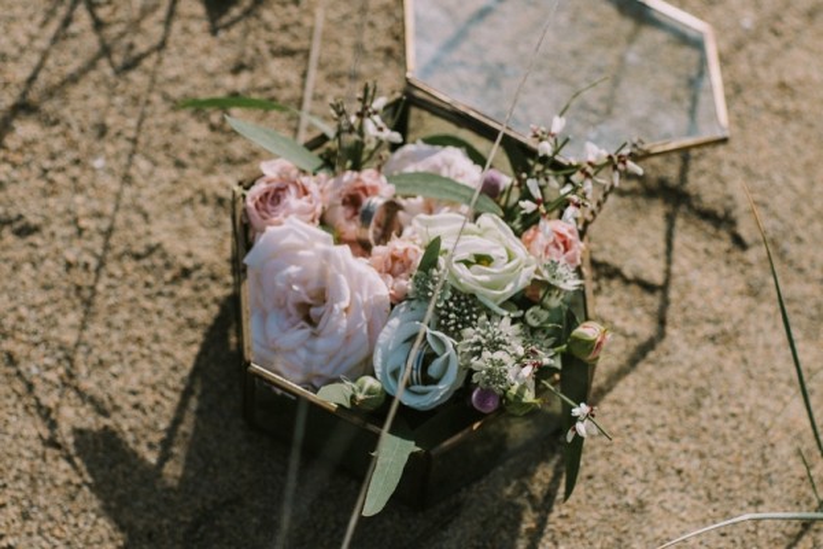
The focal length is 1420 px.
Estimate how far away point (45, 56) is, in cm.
74.0
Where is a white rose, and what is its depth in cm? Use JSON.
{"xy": [312, 305], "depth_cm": 57.4}
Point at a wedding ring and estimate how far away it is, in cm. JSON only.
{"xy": [379, 221], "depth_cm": 59.5}
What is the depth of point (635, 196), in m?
0.735
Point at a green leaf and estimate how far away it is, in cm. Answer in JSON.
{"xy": [253, 106], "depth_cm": 61.0}
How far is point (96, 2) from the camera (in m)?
0.760
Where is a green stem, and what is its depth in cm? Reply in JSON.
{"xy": [575, 405], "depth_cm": 55.3}
